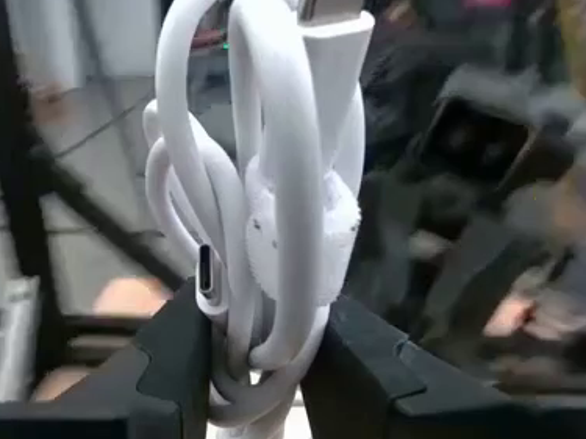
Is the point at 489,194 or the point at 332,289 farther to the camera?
the point at 489,194

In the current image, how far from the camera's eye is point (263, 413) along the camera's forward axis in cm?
9.5

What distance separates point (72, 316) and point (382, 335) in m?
0.519

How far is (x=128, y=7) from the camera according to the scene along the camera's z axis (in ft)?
14.989

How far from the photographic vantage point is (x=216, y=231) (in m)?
0.085

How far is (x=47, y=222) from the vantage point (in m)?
0.441

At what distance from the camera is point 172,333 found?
75 mm

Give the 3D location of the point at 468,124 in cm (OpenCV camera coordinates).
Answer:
(8.3, -4.6, 25.8)

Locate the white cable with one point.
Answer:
(274, 192)

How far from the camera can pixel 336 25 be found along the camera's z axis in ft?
0.231

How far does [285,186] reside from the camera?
0.225 feet

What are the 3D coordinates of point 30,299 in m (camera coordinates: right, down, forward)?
(-0.254, 0.078, 0.456)

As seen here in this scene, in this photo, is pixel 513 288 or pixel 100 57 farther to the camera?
pixel 100 57

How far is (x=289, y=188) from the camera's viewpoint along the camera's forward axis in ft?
0.225

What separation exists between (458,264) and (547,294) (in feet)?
0.196

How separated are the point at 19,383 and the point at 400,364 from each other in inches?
18.47

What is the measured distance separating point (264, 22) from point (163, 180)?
0.043 meters

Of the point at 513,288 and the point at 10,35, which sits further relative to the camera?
the point at 10,35
